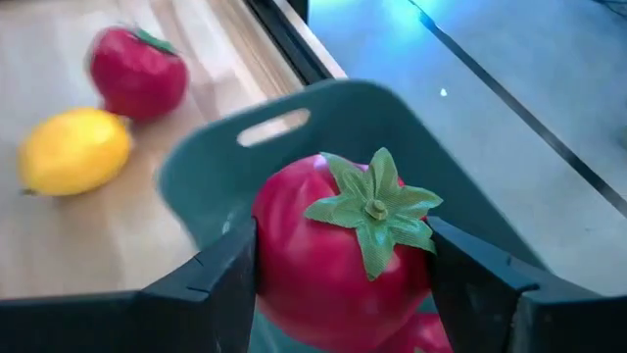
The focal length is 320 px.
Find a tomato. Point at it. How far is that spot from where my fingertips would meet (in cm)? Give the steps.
Where the fingertips would meet: pixel (349, 230), depth ≈ 10.9 cm
Tomato: pixel (343, 289), depth ≈ 8.3 cm
Forward = object depth − fingertip depth = 8.3 − 10.9 = -2.6 cm
Right of the fingertips ≈ -0.4 cm
Down from the fingertips ≈ 1.1 cm
Straight-line distance = √(forward² + right² + down²) = √((-2.6)² + (-0.4)² + 1.1²) = 2.9 cm
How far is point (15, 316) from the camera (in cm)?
3.4
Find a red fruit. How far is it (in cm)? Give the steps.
Location: (138, 72)
Edge pixels: (121, 114), (150, 36)
Size in the image = √((150 − 121)² + (114 − 36)²) = 83 px
True size ≈ 6.0 cm
Distance from the camera = focal length × true size ÷ size in the image = 320 × 6.0 ÷ 83 = 23.1 cm
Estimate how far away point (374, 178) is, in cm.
9.5
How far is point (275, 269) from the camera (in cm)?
8.8
